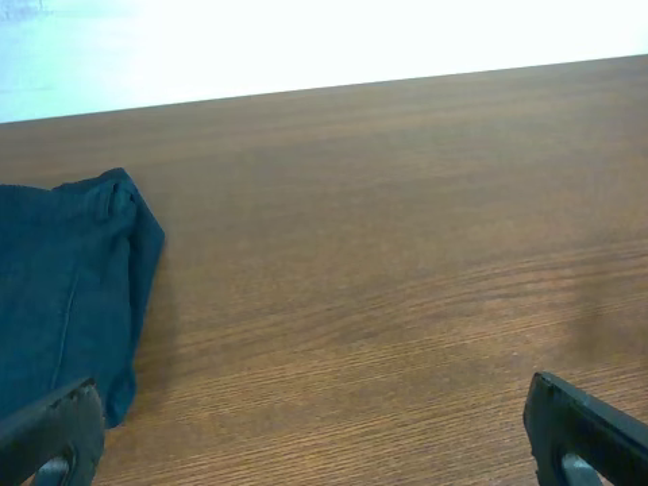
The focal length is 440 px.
Report the depth value at the spot at (x=398, y=366).
A) 58.1 centimeters B) 122.0 centimeters C) 27.6 centimeters
=> C) 27.6 centimeters
Which one is deeper in the image, the spot at (x=74, y=123) or the spot at (x=489, y=197)?
A) the spot at (x=74, y=123) B) the spot at (x=489, y=197)
=> A) the spot at (x=74, y=123)
Give me the depth of the spot at (x=377, y=362).
A) 27.9 centimeters B) 50.6 centimeters
=> A) 27.9 centimeters
Taking 50 centimeters as the threshold, is the spot at (x=639, y=373) beyond it from the camera?
A) Yes B) No
=> B) No
